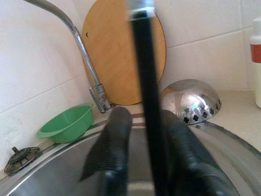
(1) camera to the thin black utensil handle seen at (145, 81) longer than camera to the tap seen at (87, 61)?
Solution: No.
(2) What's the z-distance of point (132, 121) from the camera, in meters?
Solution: 0.096 meters.
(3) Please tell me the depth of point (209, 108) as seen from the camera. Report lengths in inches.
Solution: That's 11.8 inches.
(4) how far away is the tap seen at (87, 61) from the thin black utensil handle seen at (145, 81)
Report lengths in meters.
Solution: Just about 0.401 meters.
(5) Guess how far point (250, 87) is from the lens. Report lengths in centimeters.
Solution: Depth: 31.7 centimeters.
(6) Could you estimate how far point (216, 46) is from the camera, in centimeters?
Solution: I'd estimate 32.1 centimeters.
